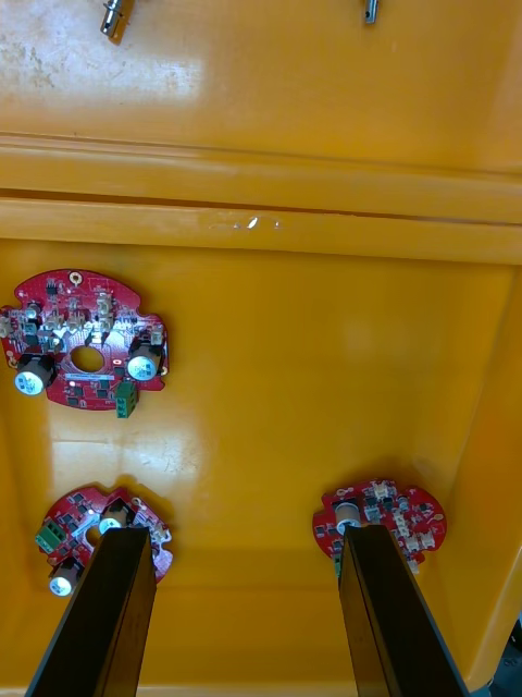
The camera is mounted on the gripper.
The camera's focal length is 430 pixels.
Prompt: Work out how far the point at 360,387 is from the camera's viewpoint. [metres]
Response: Close to 0.264 m.

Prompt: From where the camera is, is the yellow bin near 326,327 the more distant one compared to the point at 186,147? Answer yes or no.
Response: yes

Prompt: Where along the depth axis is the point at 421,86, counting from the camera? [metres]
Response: Maybe 0.204 m.

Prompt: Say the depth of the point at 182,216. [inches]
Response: Estimated at 6.3 in.

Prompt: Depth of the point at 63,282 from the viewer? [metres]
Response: Depth: 0.218 m.

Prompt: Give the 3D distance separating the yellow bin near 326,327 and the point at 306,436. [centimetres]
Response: My estimate is 7.5 cm.

